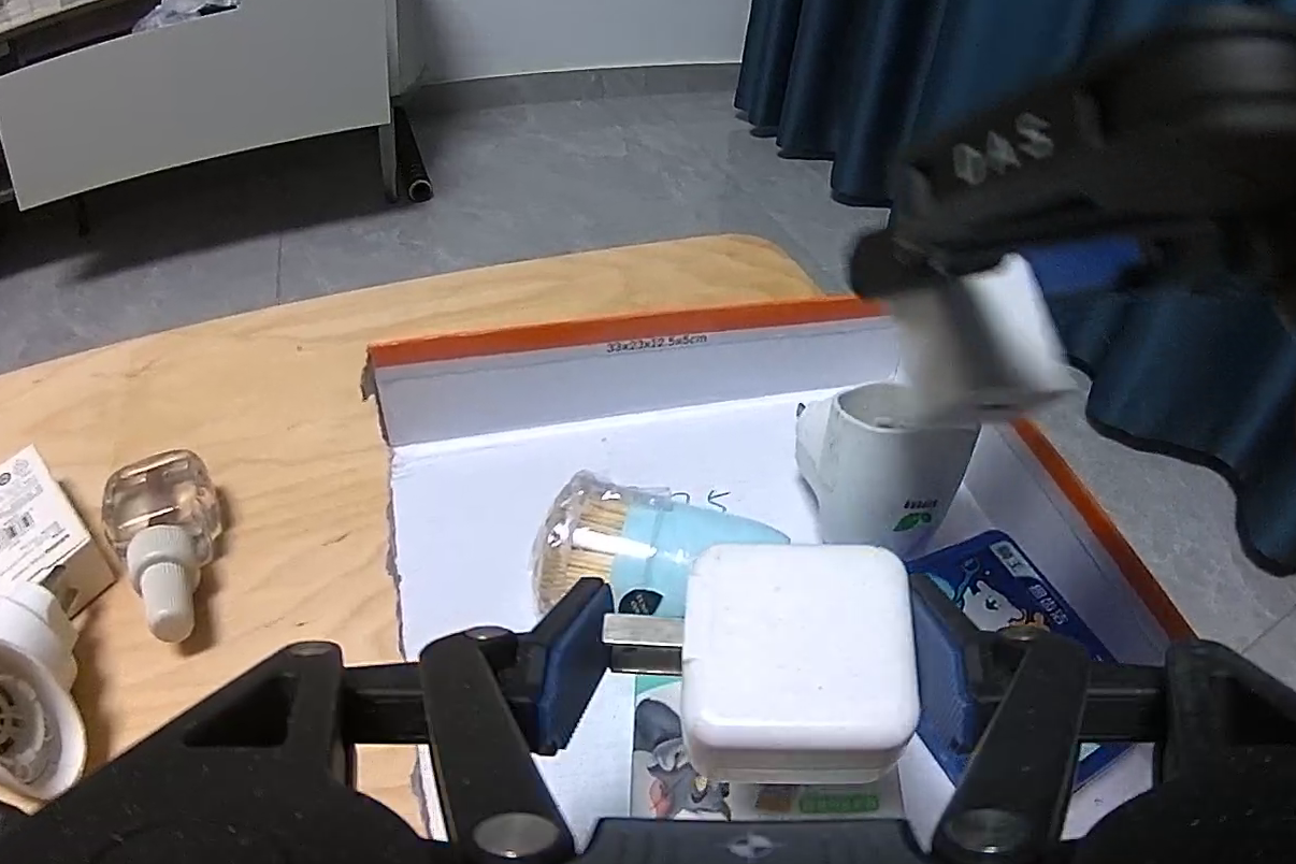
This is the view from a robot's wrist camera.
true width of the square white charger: 39 mm
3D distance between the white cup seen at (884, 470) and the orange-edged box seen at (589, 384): 122 mm
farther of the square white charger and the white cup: The white cup
